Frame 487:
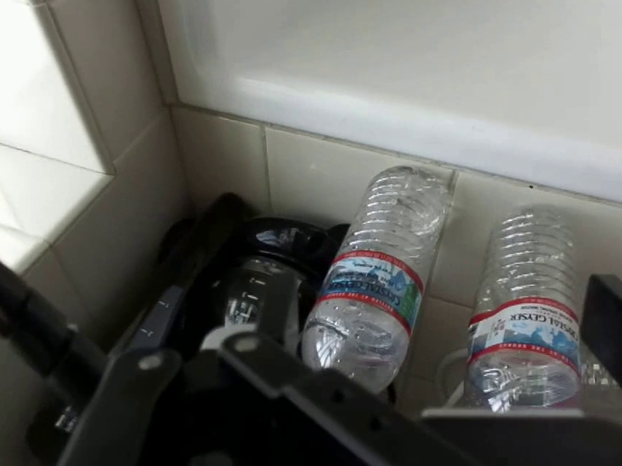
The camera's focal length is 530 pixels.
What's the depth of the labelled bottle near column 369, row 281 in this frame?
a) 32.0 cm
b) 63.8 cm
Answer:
a) 32.0 cm
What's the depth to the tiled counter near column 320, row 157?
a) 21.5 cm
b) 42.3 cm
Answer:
b) 42.3 cm
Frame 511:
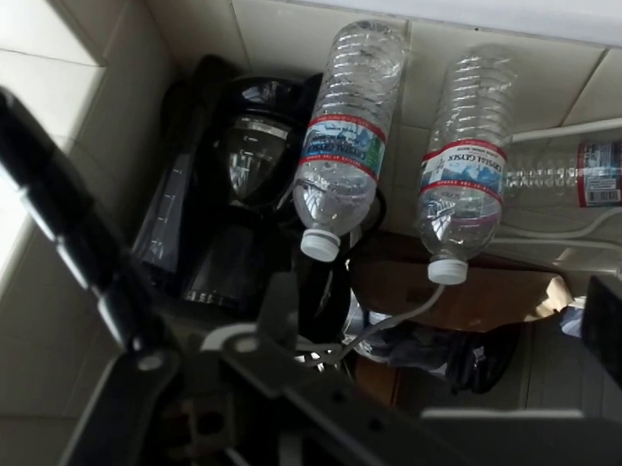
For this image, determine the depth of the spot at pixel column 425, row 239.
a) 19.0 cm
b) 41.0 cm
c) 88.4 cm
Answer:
b) 41.0 cm
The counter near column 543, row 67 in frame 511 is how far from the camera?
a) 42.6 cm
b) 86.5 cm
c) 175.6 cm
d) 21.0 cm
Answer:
a) 42.6 cm
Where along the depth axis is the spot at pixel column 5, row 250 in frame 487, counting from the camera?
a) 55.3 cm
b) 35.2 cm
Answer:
b) 35.2 cm
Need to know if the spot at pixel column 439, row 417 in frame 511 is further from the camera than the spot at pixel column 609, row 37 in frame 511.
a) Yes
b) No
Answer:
b) No
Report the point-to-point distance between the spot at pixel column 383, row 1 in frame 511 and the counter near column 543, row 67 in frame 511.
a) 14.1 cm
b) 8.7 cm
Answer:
a) 14.1 cm
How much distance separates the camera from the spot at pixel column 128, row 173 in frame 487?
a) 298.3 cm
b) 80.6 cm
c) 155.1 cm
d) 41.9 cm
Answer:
d) 41.9 cm
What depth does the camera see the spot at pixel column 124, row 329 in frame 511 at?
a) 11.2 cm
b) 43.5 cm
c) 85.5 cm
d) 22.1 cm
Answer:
a) 11.2 cm
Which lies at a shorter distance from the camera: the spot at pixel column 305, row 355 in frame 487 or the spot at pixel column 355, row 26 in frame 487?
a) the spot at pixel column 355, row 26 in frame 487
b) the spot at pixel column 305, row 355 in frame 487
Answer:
b) the spot at pixel column 305, row 355 in frame 487
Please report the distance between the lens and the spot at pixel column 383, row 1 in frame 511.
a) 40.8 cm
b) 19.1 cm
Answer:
a) 40.8 cm
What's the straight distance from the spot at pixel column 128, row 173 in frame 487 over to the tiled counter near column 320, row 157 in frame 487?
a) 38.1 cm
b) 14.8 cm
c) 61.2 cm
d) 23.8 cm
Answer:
b) 14.8 cm
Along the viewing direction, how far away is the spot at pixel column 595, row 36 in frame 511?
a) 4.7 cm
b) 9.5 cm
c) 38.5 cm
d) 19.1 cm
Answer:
c) 38.5 cm
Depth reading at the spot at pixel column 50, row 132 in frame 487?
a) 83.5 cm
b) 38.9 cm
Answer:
b) 38.9 cm
